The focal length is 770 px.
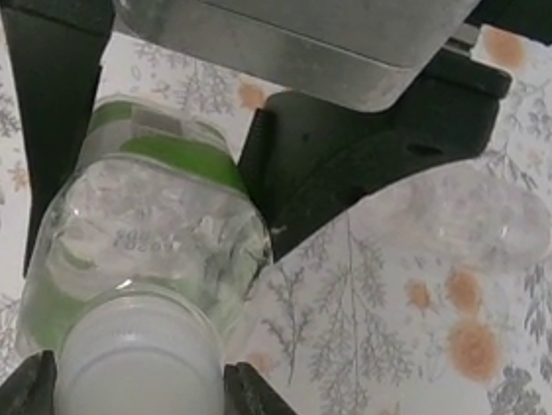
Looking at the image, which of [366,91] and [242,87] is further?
[242,87]

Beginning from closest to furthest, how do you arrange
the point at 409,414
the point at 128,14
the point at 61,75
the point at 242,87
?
1. the point at 128,14
2. the point at 61,75
3. the point at 409,414
4. the point at 242,87

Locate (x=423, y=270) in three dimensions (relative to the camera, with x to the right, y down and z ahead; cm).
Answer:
(9.9, 4.4, 55.2)

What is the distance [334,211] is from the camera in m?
0.202

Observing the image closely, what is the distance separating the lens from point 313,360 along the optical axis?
48.8 centimetres

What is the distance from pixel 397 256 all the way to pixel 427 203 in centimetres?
5.2

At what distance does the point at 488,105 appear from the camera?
16.4 centimetres

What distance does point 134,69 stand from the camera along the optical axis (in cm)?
50.9

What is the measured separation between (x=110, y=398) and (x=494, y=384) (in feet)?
1.483

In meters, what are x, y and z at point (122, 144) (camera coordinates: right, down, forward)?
(-0.040, -0.016, 0.200)

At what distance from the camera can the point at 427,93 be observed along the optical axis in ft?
0.528

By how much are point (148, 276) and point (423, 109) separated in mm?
66

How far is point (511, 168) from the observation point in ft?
2.048

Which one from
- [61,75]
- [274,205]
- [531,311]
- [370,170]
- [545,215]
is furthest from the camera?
[545,215]

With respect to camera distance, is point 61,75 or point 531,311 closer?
point 61,75

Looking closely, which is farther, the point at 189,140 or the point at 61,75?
the point at 189,140

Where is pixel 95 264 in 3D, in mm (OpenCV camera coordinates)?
(-39, 12, 164)

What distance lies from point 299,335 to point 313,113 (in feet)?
0.998

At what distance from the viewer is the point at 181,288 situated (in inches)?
6.73

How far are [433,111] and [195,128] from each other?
9.1 cm

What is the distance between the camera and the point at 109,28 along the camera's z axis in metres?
0.142

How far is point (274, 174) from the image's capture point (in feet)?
0.714

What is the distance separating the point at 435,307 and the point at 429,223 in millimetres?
62
